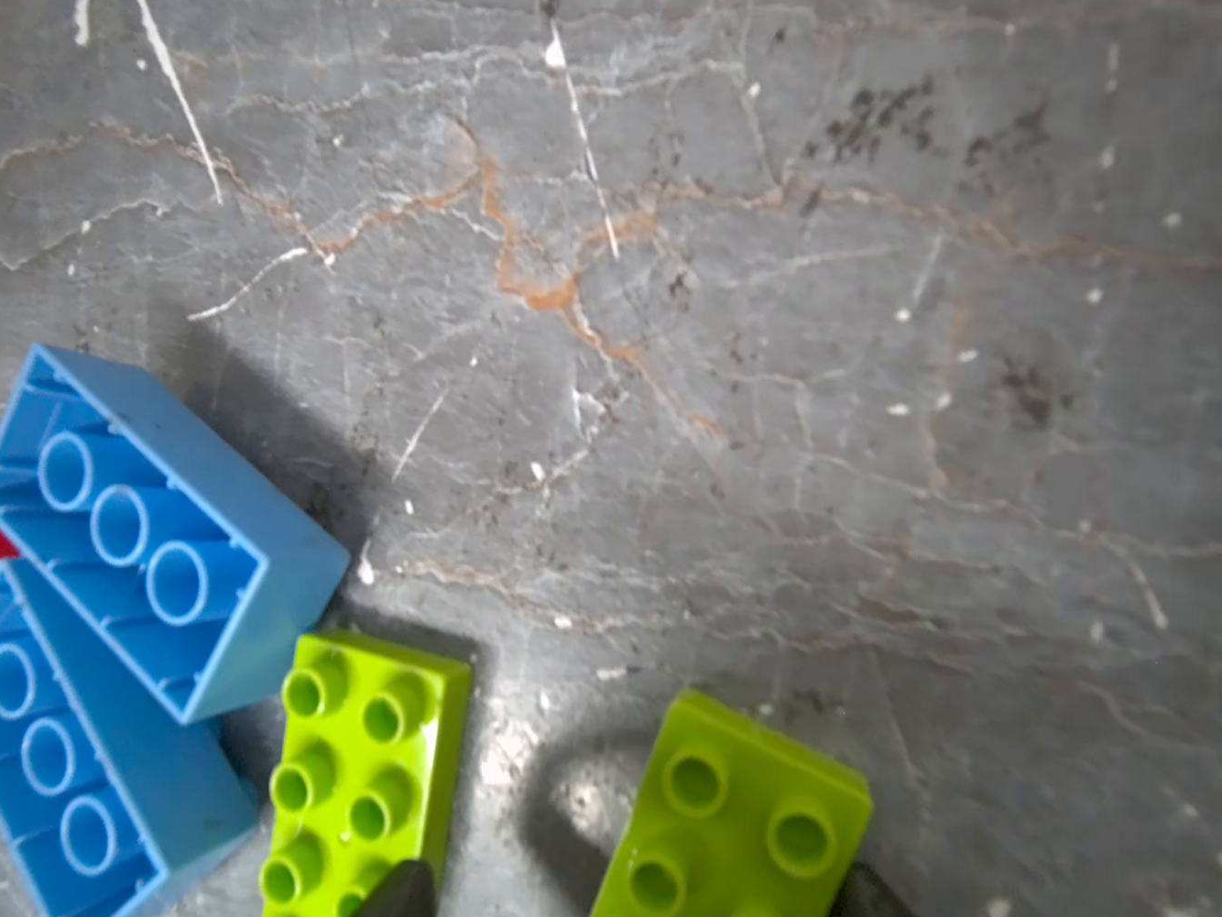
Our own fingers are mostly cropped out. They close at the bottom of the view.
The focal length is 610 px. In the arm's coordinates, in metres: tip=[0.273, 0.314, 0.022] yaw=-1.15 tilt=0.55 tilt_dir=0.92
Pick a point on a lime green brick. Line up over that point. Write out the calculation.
Lime green brick: at (706, 904)
Spot straight below the gripper: (626, 890)
Gap right in the picture ≈ 0.013 m
Gap up in the picture ≈ 0.002 m
Picture right, in the arm's axes = (cos(yaw), sin(yaw)) = (cos(-1.15), sin(-1.15)) = (0.408, -0.913)
Picture up, in the arm's axes = (-sin(yaw), cos(yaw)) = (0.913, 0.408)
Move = gap right · picture right + gap up · picture up = 0.013 · (0.408, -0.913) + 0.002 · (0.913, 0.408) = (0.007, -0.011) m
New position = tip + move = (0.273, 0.314) + (0.007, -0.011) = (0.280, 0.303) m
Length of the move = √(0.007² + (-0.011)²) = 0.013 m
Lined up to begin with (within 0.02 m)? 0.013 < 0.02, so yes
